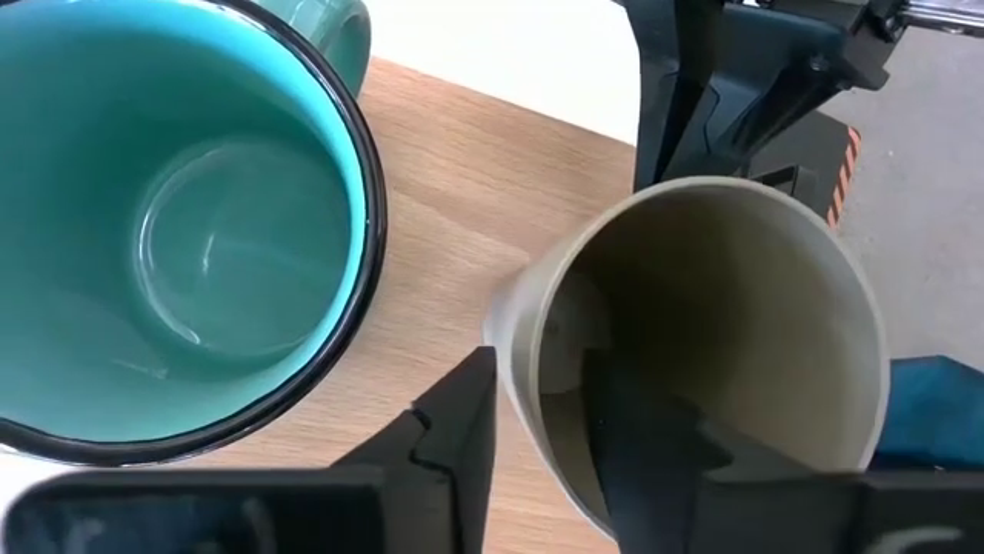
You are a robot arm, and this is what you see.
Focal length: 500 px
What movement along the gripper's own three axes takes its tips to the teal glazed mug at <169, 231>? In cm, please.
Left by 14.0 cm, up by 0.7 cm, forward by 9.3 cm
